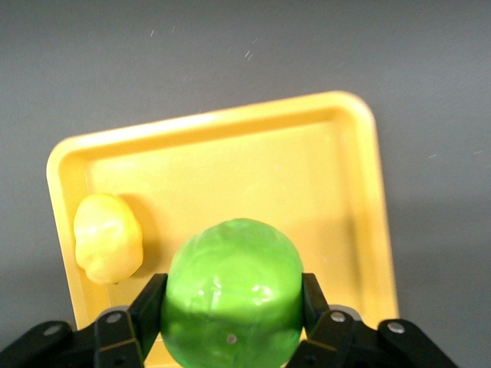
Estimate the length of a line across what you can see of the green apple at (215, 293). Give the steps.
Physical span: about 6.2 cm
Endpoints: (165, 293), (302, 293)
Span in pixels = 302 - 165 = 137 px
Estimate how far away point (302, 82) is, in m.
0.303
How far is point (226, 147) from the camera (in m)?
0.313
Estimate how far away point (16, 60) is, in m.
0.323
